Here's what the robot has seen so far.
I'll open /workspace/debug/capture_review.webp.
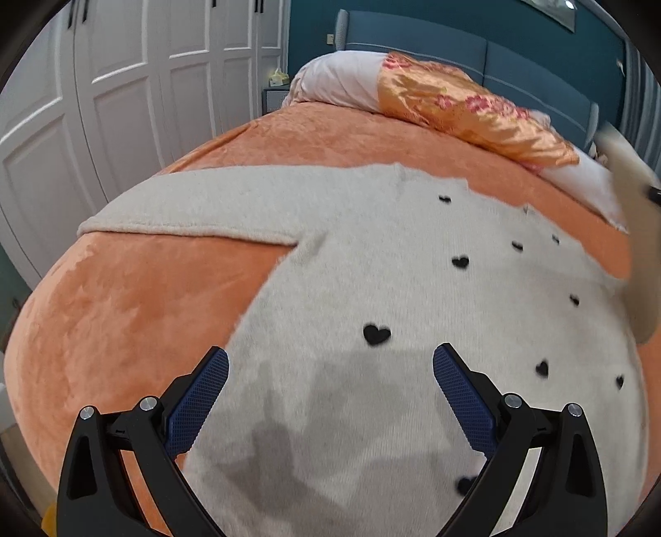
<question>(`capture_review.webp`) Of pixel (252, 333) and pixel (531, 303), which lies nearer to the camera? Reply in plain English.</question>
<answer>Of pixel (252, 333) and pixel (531, 303), the camera is closer to pixel (252, 333).</answer>
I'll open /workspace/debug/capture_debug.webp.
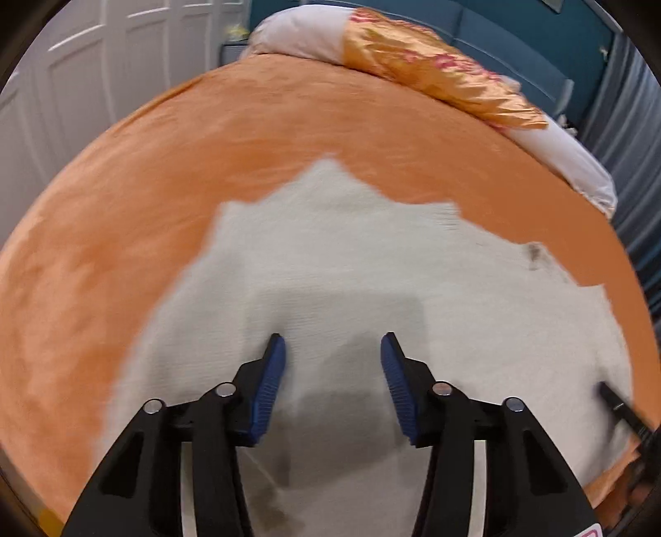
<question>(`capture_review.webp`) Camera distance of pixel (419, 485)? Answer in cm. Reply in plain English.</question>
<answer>The z-distance from the camera to pixel (419, 485) is 10.6 cm.</answer>
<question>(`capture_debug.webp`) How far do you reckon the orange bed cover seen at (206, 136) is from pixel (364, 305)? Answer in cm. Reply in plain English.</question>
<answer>The real-world distance between the orange bed cover seen at (206, 136) and pixel (364, 305) is approximately 26.3 cm.</answer>
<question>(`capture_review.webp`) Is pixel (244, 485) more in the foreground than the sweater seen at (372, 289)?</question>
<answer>yes</answer>
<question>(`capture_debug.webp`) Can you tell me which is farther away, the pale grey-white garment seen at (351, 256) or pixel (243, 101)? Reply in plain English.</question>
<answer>Of the pale grey-white garment seen at (351, 256) and pixel (243, 101), the one farther from the camera is pixel (243, 101).</answer>
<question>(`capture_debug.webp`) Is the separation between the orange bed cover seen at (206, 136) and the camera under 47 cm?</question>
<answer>yes</answer>
